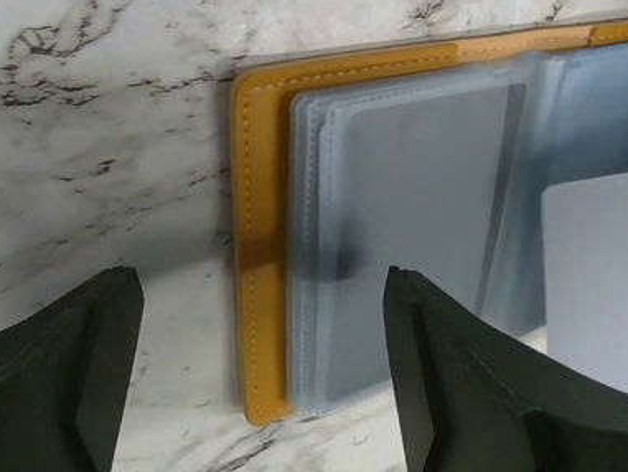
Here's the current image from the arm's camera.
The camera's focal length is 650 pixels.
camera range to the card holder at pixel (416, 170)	6.2 inches.
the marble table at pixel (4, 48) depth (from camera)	4.5 inches.
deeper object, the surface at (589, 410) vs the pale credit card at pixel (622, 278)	The pale credit card at pixel (622, 278).
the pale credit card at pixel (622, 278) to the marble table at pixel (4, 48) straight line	6.3 inches.
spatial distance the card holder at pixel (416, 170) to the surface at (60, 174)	3.2 inches.
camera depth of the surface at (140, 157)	5.4 inches.
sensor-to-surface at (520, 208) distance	7.2 inches.
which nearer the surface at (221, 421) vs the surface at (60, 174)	The surface at (60, 174).
